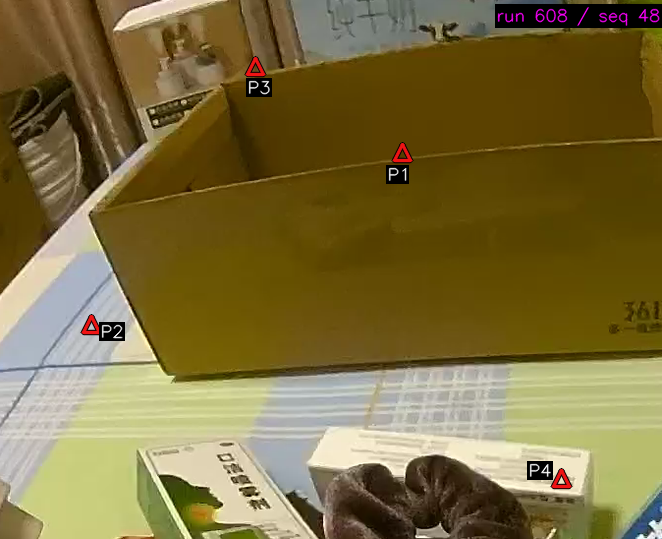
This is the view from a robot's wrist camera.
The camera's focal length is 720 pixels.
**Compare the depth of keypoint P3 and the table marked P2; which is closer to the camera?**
The table marked P2.

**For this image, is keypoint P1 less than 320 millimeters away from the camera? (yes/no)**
No.

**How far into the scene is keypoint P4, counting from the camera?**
274 millimeters.

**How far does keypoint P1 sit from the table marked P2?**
281 millimeters.

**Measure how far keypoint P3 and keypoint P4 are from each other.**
555 millimeters.

